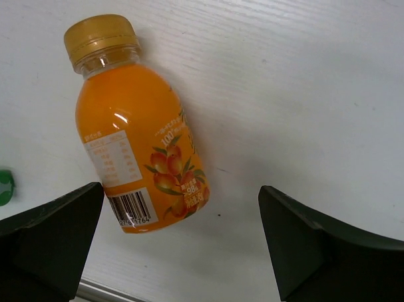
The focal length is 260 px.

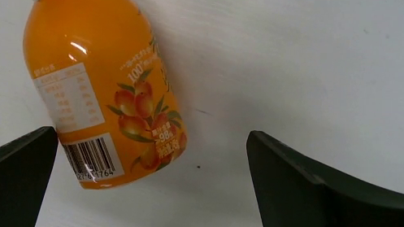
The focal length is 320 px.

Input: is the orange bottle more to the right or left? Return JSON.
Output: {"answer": "left"}
